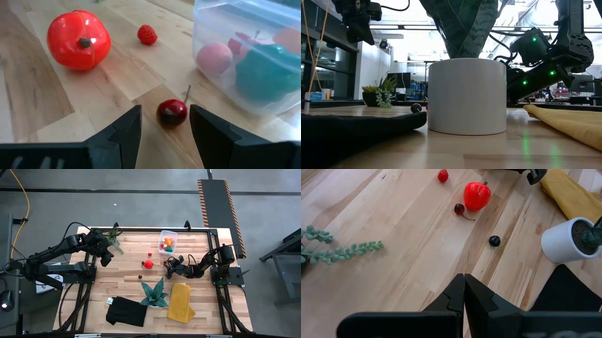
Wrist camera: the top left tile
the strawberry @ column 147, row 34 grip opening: 23 millimetres
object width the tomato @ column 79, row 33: 58 millimetres
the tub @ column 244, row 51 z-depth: 101 millimetres
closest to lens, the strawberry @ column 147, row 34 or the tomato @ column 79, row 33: The tomato
